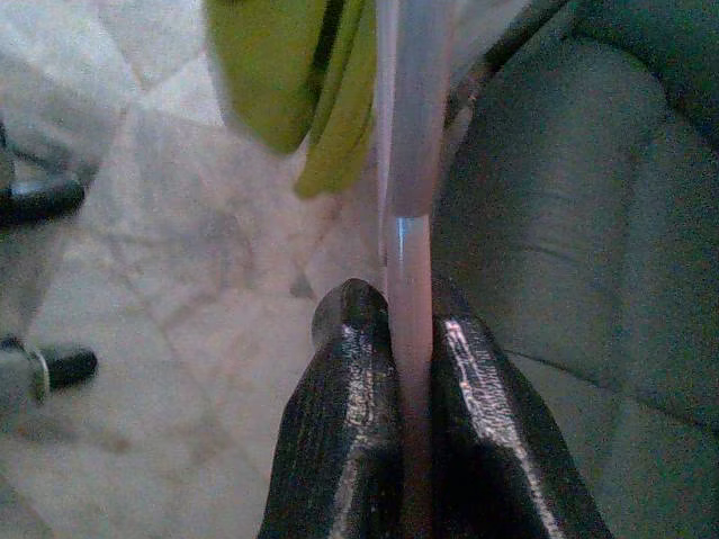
### How far apart, point to point, are the surface at 169,367 and the surface at 162,64 (centimeters)? Tell me briefly.
Estimated: 56.5 centimeters.

### Could you tell me how far apart the surface at 524,403 and the surface at 474,401 really are (centimeters)? Tell me briefly.
About 0.7 centimeters apart.

### Compute the depth of the surface at 569,250 in camera coordinates. [centimeters] Answer in a sentence.
The camera is 63.5 centimeters from the surface at 569,250.

### How far away from the viewer does the surface at 162,64 sit (centimeters)? Tell me briefly.
Somewhere near 85.5 centimeters.

### The surface at 111,477 is how far from the surface at 569,250 (centimeters)? Tell me briefly.
Looks like 77.8 centimeters.

### Which object, the surface at 524,403 or the surface at 169,367, has more distance to the camera? Tell me briefly.
The surface at 169,367, I'd say.

### So how far away from us is the surface at 474,401 in this picture (centimeters)? Tell me briefly.
Close to 6.0 centimeters.

